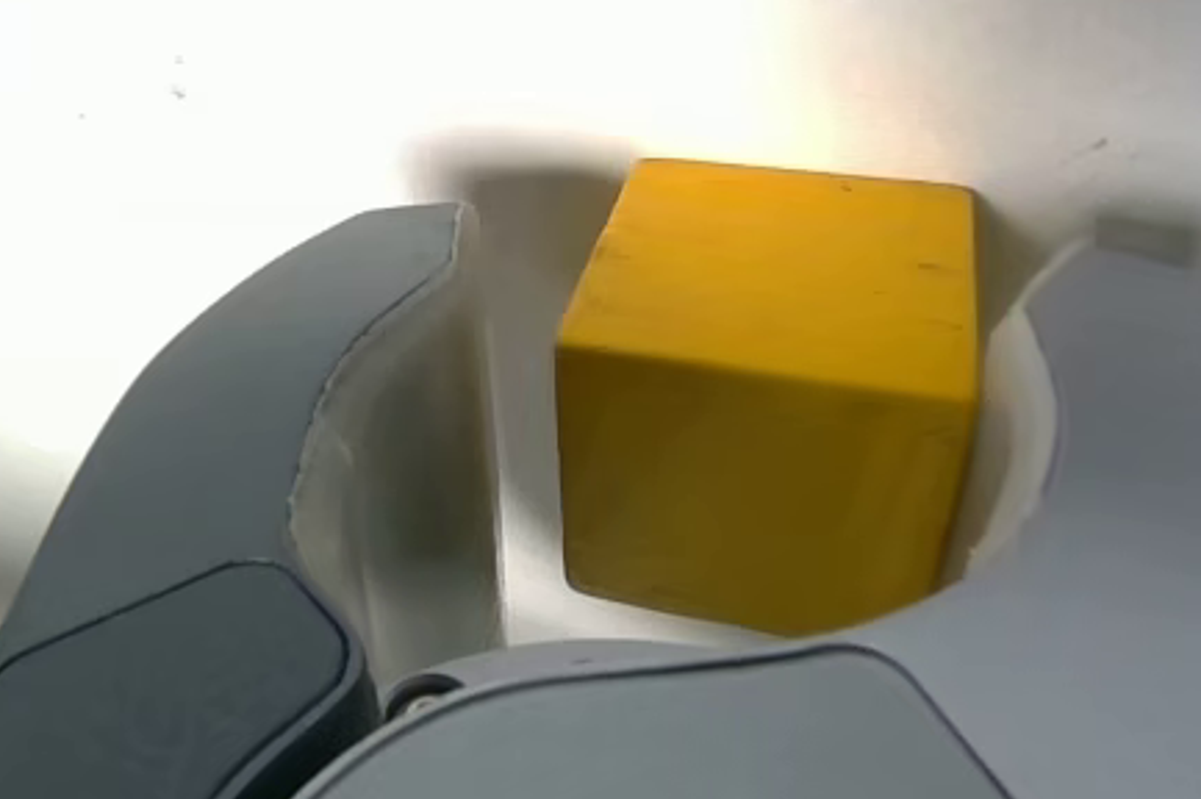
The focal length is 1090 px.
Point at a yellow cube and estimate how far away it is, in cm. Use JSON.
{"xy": [772, 384], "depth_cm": 10.1}
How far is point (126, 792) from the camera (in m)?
0.062
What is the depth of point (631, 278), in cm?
11.5
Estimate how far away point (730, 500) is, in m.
0.110
